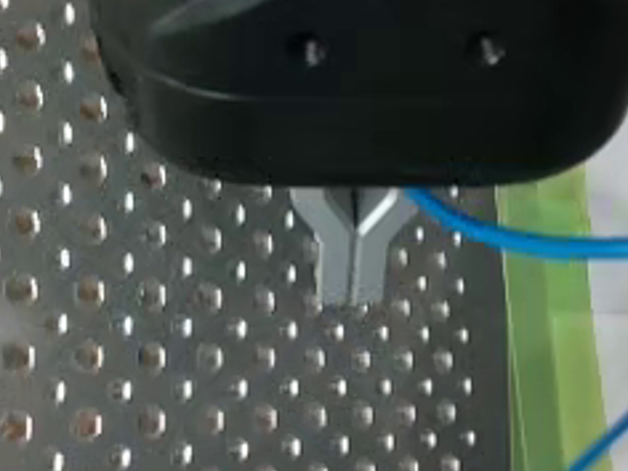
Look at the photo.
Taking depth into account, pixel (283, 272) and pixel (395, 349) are 5.4 cm apart.
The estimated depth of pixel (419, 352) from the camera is 30.9 cm.
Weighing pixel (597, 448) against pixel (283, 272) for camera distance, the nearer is pixel (283, 272).
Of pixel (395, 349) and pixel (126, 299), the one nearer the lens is pixel (126, 299).
